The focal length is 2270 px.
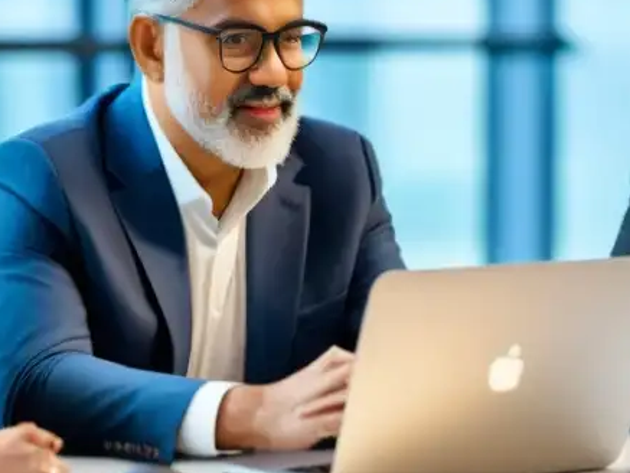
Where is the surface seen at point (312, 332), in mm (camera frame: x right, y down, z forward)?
(-4, 133, 3168)

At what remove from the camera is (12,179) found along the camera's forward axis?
117 inches

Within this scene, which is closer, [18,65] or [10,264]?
[10,264]

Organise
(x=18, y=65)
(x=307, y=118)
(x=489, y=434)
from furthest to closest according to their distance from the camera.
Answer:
(x=18, y=65) > (x=307, y=118) > (x=489, y=434)

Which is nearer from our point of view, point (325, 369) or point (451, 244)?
point (325, 369)

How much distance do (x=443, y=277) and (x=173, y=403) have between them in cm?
45

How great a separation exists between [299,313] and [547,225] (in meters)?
4.77

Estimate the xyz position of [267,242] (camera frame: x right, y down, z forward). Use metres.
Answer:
(-0.07, 0.01, 3.14)

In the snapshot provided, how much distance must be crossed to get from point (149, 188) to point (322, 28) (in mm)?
315

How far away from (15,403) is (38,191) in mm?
283

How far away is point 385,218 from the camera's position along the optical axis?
332 centimetres

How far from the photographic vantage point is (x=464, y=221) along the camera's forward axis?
7892mm

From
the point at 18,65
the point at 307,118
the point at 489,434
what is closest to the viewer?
the point at 489,434

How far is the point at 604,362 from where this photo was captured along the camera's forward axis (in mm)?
2623

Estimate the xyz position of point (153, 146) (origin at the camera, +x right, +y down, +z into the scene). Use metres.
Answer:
(-0.22, -0.12, 3.07)

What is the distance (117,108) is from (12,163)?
0.68ft

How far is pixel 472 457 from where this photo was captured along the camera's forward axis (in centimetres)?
258

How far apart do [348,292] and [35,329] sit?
54cm

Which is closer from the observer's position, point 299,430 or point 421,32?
point 299,430

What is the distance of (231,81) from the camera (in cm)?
306

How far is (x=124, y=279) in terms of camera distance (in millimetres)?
2984

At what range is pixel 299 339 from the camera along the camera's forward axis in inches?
124

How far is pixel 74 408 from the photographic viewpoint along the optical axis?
2769 millimetres
